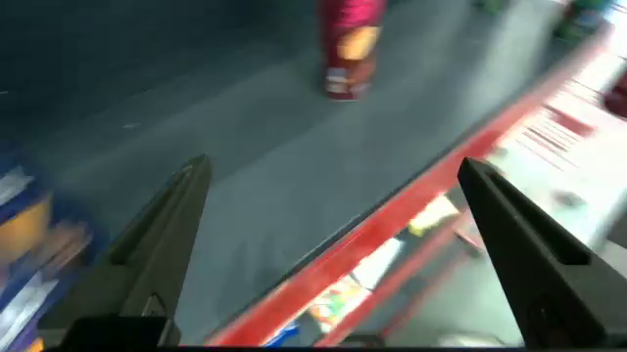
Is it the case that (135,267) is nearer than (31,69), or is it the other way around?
(135,267)

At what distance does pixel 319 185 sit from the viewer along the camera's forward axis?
36.0 cm

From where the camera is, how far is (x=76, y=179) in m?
0.39

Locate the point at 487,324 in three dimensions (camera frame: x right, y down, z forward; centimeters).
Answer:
(61.4, 49.3, 112.1)

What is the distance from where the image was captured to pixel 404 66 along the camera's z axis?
18.88 inches

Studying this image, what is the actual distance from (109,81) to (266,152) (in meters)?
0.21

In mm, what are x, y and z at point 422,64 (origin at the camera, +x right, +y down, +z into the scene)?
(167, -181, 482)

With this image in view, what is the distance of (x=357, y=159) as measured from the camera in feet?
1.24

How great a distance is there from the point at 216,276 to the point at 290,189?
0.390 feet

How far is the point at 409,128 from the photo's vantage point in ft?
1.31

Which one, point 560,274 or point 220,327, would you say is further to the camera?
point 220,327

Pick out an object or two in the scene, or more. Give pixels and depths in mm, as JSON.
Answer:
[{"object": "maroon can", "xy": [350, 44], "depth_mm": 376}]

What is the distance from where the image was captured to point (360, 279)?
2.279 feet

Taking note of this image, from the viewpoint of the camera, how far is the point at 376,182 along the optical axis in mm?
356

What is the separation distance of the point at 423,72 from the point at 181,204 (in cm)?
45.6

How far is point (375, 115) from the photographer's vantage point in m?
0.42

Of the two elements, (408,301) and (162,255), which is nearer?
(162,255)

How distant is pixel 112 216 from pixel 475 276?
122.9 centimetres
